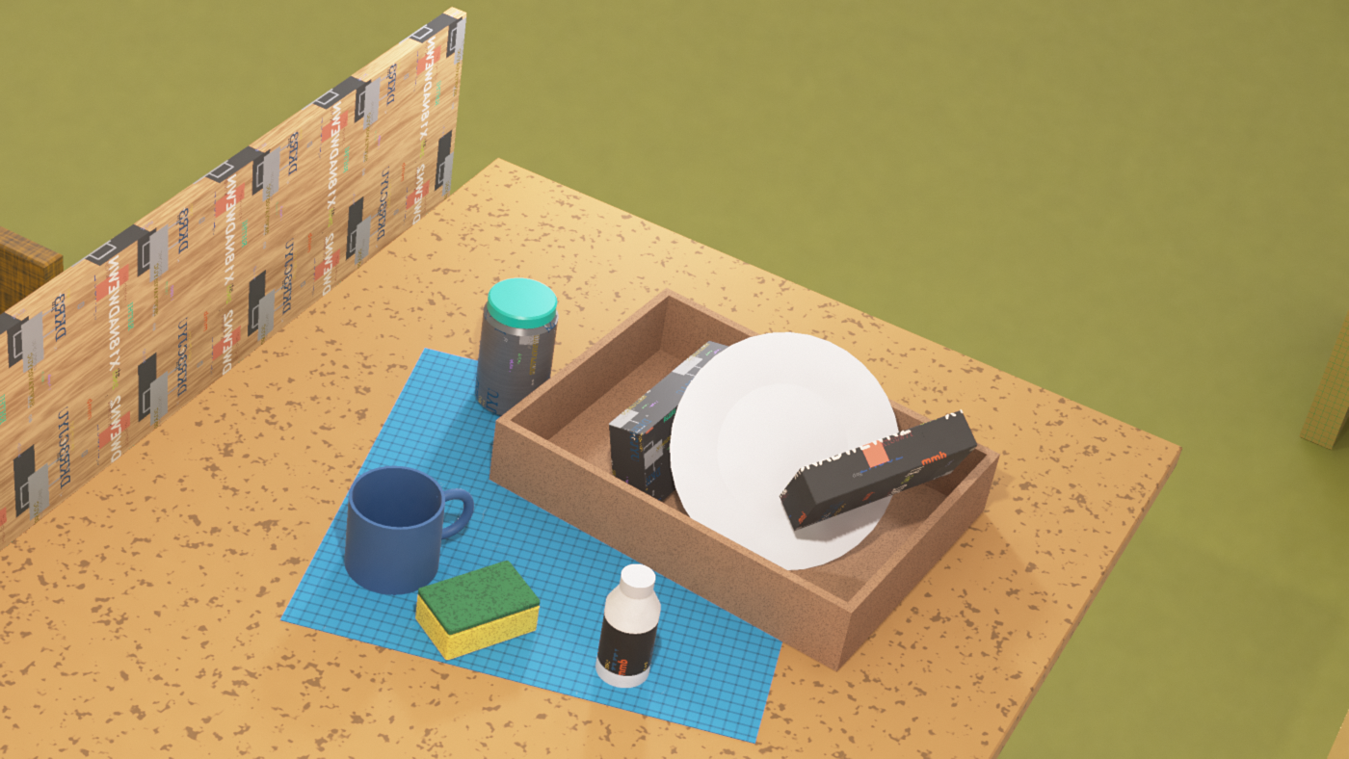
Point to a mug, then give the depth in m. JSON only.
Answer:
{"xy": [398, 548], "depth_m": 2.104}

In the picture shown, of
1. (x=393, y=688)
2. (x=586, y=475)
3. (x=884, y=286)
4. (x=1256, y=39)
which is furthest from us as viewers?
(x=1256, y=39)

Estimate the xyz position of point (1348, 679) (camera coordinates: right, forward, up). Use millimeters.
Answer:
(1032, 3564, -460)

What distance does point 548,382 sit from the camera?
229.6cm

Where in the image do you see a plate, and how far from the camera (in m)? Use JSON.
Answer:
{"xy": [771, 435], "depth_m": 2.253}

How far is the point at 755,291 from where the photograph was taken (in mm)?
2600

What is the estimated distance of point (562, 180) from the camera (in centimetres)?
435.7

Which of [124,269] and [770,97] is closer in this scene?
[124,269]

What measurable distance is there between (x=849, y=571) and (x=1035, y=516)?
9.06 inches

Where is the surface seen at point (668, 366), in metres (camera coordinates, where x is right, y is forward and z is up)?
(-0.007, 2.463, 0.014)

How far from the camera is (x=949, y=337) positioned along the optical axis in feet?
13.548

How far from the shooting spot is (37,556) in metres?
2.118

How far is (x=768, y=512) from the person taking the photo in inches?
88.48

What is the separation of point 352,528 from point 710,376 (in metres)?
0.375

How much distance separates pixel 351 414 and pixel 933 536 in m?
0.594

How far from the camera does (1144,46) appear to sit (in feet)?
16.699

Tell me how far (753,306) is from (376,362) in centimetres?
43.6

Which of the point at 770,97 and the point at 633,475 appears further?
the point at 770,97

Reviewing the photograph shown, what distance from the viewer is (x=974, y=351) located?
4108 mm
